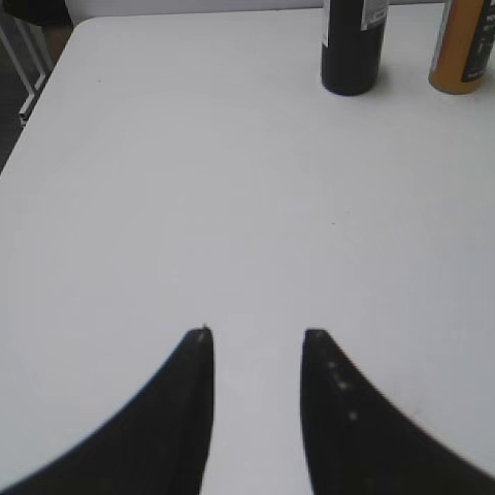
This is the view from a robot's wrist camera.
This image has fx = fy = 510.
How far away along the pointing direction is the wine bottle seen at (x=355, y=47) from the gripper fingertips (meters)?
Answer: 0.416 meters more.
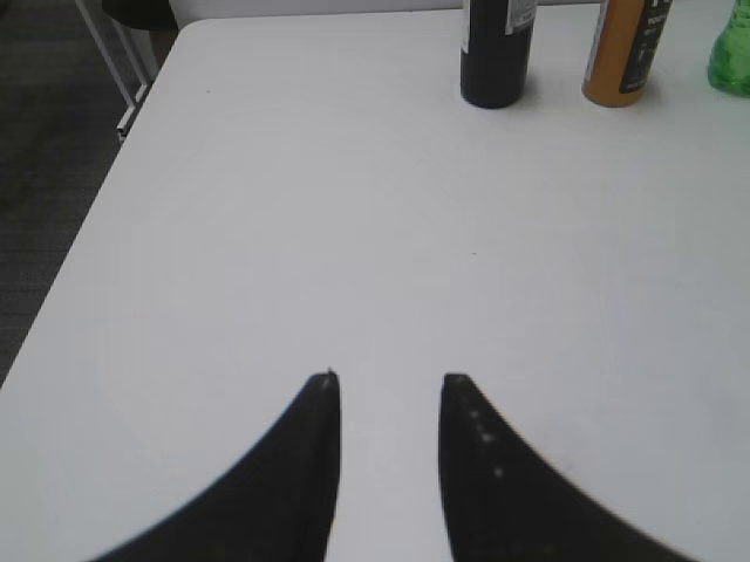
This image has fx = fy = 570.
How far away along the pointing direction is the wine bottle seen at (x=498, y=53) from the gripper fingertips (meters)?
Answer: 0.416 meters more.
